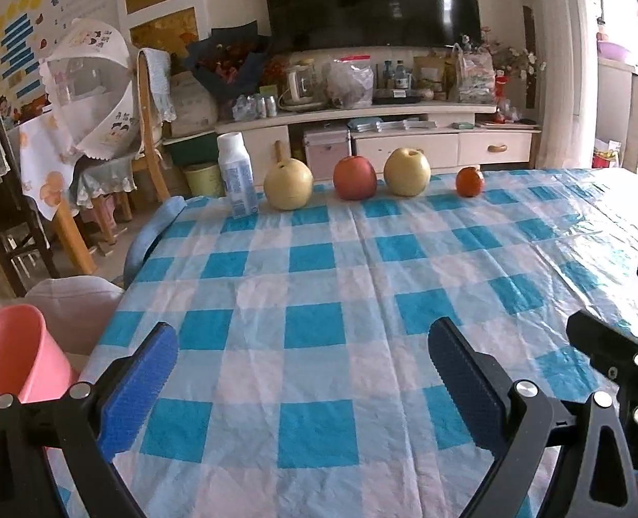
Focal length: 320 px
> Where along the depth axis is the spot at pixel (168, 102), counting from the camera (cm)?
Depth: 126.8 centimeters.
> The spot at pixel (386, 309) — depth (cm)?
About 30.2 centimeters from the camera.
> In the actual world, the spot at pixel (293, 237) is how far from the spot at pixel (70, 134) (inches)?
I'd say 44.6 inches.
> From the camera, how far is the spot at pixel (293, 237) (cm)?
Its depth is about 43.3 centimeters.
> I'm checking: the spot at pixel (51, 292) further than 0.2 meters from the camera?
yes
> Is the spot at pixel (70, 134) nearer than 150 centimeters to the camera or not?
yes
